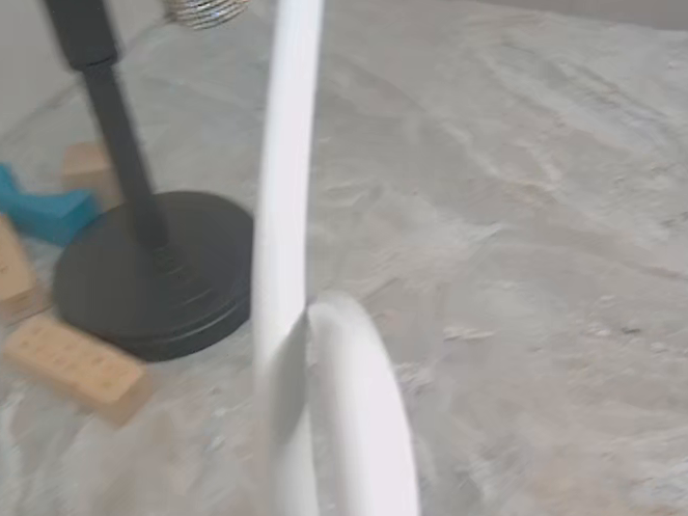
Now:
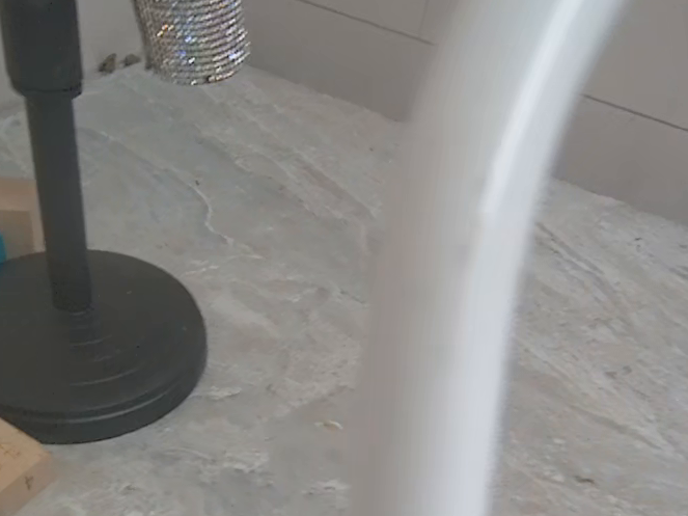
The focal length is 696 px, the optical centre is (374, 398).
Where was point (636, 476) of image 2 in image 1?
[685, 320]
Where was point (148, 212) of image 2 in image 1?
[217, 146]
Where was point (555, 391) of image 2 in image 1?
[606, 250]
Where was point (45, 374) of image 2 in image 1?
[138, 305]
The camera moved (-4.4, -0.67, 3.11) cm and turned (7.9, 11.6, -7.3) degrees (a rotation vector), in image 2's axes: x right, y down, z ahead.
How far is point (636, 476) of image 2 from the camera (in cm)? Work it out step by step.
Match in image 1: (685, 320)
Lens distortion: small
Corrected for the turn = (685, 320) rotated by (-7.9, -11.6, 7.3) degrees = (529, 447)
Disparity in x = 529 - 636 = -107 px
Pixels from centre = 529 - 374 = 155 px
Depth = (focal length * move right - pixels from centre * move ahead) / disparity = (696 * (-4.4) - 155 * 3.11) / (-107) = (-3062.4 - 482.05) / (-107) = -3544.45 / (-107) = 33.1 cm
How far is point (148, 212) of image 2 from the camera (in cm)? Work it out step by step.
Match in image 1: (217, 146)
Lens distortion: small, but non-square pixels can throw off triangulation
Estimated depth: about 40.4 cm
